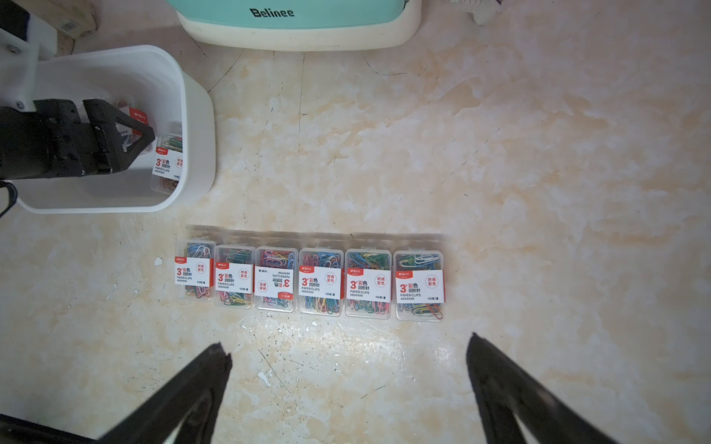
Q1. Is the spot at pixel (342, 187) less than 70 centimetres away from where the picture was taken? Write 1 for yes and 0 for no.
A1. 1

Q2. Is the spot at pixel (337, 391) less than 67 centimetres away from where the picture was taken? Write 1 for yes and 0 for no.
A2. 1

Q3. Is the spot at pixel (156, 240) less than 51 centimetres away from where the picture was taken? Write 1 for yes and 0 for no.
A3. 1

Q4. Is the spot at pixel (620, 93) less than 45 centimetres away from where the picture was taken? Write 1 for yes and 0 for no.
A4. 1

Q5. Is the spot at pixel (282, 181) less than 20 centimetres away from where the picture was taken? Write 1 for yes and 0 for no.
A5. 0

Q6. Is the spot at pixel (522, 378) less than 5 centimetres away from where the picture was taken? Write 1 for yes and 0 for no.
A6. 0

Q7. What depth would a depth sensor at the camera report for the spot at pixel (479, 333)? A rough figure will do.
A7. around 28 centimetres

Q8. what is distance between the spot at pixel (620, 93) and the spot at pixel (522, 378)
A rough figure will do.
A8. around 33 centimetres

